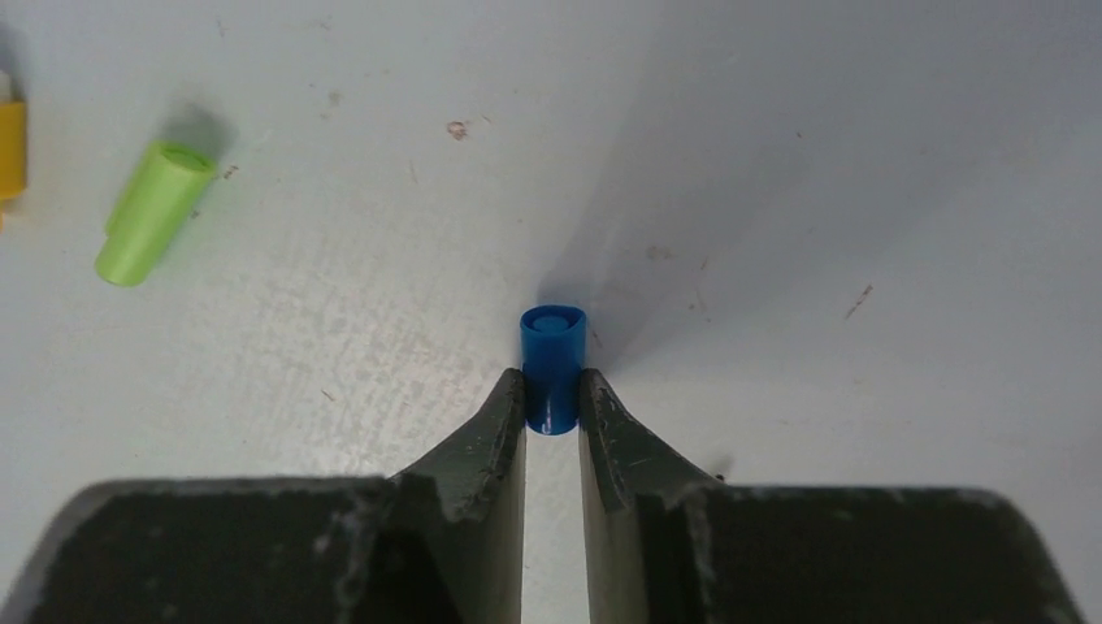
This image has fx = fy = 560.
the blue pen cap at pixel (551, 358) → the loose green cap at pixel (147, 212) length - 100 millimetres
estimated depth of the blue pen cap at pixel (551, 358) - 135 millimetres
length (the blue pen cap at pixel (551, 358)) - 33 millimetres
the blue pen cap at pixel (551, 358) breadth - 15 millimetres
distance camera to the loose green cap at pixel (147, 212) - 128 millimetres
